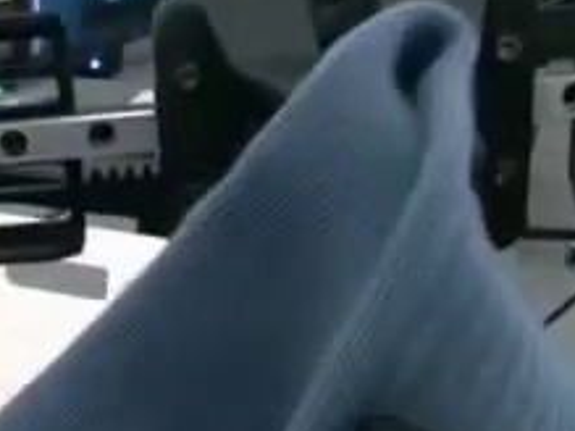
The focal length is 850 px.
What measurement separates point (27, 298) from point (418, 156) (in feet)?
1.68

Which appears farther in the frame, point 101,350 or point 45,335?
point 45,335

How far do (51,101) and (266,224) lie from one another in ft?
0.32

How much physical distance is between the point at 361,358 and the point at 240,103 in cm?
8.3

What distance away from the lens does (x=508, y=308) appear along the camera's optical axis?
12.0 cm

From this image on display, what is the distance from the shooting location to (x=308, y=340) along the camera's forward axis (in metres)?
0.12

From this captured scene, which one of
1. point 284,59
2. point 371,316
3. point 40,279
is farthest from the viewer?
point 40,279

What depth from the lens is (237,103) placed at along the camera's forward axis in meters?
0.18

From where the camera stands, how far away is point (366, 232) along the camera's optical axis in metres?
0.12

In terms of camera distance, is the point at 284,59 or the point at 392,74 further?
the point at 284,59

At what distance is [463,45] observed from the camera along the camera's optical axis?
0.13 metres

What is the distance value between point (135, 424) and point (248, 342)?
0.065 feet

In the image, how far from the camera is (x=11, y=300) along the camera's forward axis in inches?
23.18

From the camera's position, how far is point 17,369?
23.59 inches

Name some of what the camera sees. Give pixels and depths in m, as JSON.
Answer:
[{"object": "fabric", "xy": [345, 421], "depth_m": 0.109}]

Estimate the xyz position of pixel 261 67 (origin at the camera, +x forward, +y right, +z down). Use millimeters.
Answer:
(175, -6, -29)

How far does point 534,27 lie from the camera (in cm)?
19.1

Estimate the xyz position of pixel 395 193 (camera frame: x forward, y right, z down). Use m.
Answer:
(0.118, 0.013, -0.003)
